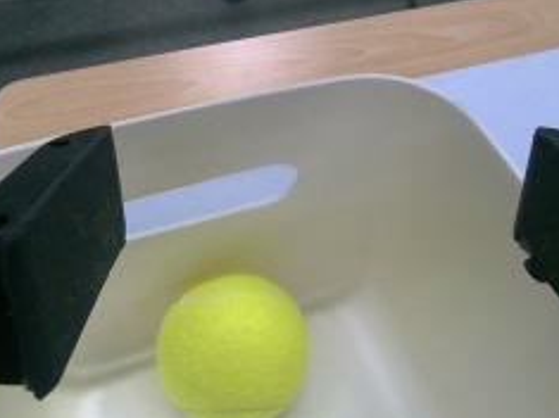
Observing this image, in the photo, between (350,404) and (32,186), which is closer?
(32,186)

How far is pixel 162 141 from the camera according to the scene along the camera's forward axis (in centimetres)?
16.5

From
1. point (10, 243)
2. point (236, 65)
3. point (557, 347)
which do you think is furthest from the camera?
point (236, 65)

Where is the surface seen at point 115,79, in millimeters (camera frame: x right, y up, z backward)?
(-125, 99, -393)

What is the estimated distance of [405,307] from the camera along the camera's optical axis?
24.3 centimetres

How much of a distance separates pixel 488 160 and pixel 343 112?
0.05m

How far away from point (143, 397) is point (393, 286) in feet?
0.43

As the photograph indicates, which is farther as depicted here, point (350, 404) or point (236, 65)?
point (236, 65)

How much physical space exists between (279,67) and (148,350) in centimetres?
24.8

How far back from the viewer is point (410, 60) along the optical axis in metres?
0.43

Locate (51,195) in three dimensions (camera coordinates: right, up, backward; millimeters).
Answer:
(-35, 2, -79)

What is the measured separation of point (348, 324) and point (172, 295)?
95 mm

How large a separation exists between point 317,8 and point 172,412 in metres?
1.46

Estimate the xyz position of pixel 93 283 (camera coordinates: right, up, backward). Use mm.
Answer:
(-33, -13, -92)

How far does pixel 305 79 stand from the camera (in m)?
0.41

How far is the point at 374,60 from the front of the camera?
1.391 feet

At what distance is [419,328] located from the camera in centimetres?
23.6

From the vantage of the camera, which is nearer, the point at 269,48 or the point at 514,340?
the point at 514,340

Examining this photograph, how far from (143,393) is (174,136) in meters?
0.15

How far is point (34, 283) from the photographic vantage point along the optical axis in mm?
74

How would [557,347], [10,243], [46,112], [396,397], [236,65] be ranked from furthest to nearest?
[236,65]
[46,112]
[396,397]
[557,347]
[10,243]

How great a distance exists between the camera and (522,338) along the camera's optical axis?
0.18 metres

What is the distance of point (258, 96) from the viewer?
0.544ft
